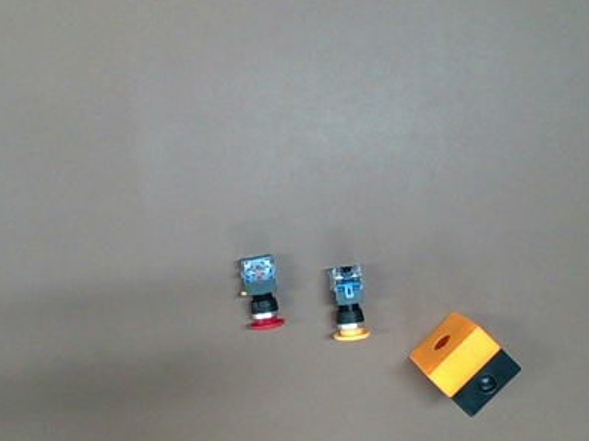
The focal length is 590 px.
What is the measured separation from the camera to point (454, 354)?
58.1cm

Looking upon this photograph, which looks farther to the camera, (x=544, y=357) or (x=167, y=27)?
(x=544, y=357)

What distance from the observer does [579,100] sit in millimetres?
647

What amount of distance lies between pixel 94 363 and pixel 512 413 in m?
0.48

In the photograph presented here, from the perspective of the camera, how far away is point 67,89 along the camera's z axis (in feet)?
1.98

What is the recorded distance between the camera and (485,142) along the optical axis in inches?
25.30

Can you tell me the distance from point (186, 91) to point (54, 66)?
0.14 metres

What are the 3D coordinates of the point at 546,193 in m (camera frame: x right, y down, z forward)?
(0.272, -0.028, 0.651)

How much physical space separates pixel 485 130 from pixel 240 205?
10.78 inches

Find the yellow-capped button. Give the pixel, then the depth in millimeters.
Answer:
[347,301], 607 millimeters

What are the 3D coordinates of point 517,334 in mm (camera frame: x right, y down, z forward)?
(250, 130, 660)

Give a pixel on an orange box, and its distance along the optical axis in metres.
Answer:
(463, 363), 0.581 metres

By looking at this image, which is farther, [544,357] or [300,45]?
[544,357]

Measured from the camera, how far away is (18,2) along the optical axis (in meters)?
0.59

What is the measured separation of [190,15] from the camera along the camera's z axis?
61.0 cm

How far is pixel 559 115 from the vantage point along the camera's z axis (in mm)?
647

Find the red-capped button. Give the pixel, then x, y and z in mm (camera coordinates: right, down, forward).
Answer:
(259, 291), at (-37, 75, 608)

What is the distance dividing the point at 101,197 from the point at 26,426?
10.77 inches

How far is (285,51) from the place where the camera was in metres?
0.62
